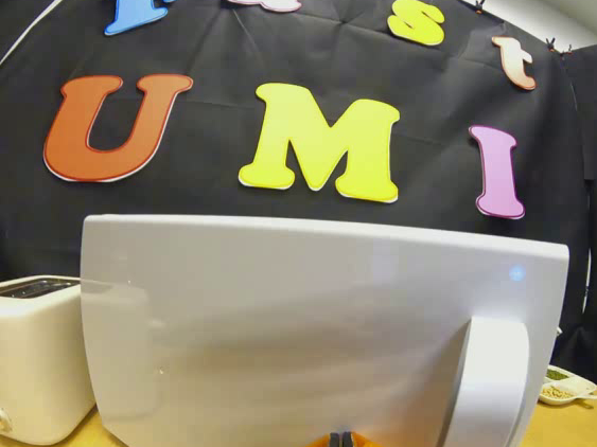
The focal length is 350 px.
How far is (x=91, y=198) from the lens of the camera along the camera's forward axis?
0.59 m

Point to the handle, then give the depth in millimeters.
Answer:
(487, 408), 86 millimeters

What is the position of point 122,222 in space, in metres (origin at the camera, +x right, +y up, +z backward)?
(-0.120, 0.006, -0.210)

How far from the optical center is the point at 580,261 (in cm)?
79.3

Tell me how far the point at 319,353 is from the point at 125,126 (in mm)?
687

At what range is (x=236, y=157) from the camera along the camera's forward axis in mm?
674

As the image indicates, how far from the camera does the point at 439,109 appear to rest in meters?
0.79

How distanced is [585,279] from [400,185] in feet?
2.40

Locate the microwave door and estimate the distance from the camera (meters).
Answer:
(314, 344), 0.138 meters

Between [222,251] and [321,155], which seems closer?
[222,251]

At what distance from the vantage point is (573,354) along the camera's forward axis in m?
0.73

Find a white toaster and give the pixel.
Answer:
(19, 357)

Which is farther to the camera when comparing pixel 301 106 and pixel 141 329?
pixel 301 106

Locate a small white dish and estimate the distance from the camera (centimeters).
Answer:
(566,386), 36.8 centimeters

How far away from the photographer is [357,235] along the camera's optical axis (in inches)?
5.41

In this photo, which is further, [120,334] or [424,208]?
[424,208]

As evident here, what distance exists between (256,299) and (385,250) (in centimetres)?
6.5

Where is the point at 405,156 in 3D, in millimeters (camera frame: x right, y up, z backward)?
(238, 184, -745)

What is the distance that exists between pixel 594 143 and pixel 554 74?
0.36 m

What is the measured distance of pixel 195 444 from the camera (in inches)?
6.54

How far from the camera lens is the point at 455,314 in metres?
0.12
